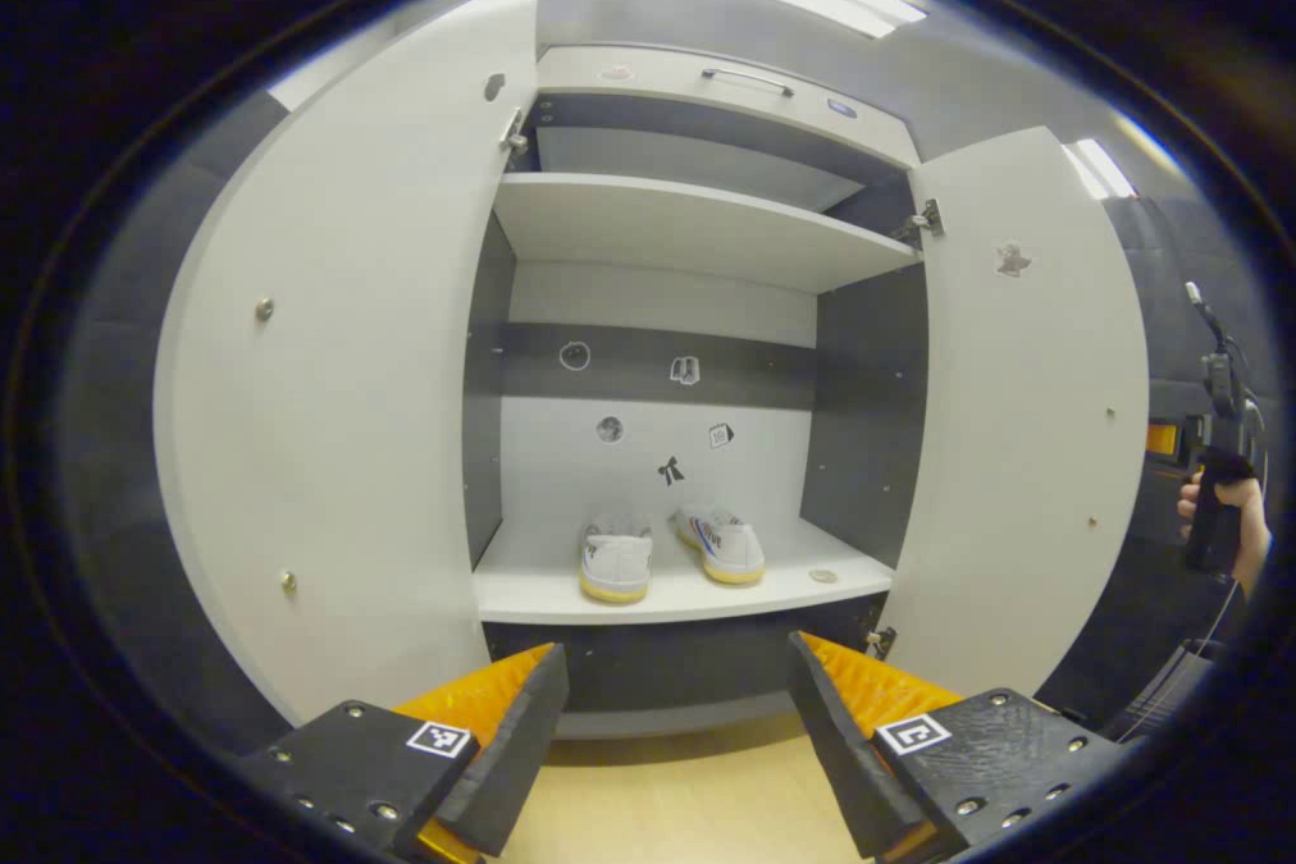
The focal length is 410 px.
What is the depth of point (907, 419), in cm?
48.3
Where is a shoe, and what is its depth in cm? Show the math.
Position in the image: (630, 577)
Edges: (581, 556), (648, 560)
Apparent size = √((648 − 581)² + (560 − 556)²) = 67 px
Real size ≈ 7.2 cm
Depth = focal length × real size / apparent size = 410 × 7.2 / 67 = 44.1 cm
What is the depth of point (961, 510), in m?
0.38
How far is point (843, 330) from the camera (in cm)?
61.9
